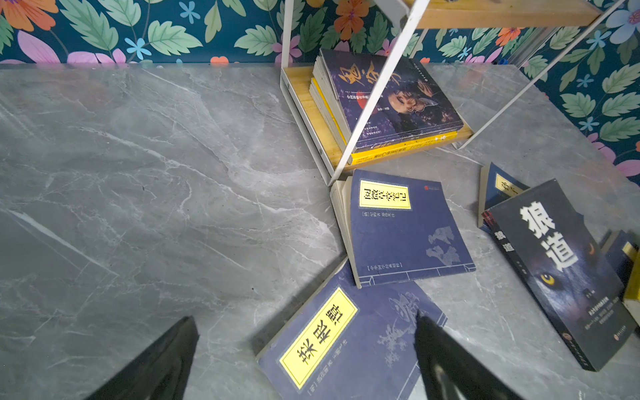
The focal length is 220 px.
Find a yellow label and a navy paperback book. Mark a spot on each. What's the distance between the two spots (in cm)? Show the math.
Yellow label: pixel (303, 356), depth ≈ 21.2 cm
Navy paperback book: pixel (405, 234), depth ≈ 29.1 cm
Offset in the image plane ≈ 16.4 cm
Depth offset = 29.1 - 21.2 = 7.9 cm
Straight-line distance = √(offset in the image plane² + depth offset²) = √(16.4² + 7.9²) = 18.2 cm
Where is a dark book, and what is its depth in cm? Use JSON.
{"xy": [550, 247], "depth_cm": 32.5}
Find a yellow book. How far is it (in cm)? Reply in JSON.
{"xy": [361, 157], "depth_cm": 29.7}
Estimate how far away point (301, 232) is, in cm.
28.7
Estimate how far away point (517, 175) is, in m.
0.428
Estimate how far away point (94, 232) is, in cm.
23.9
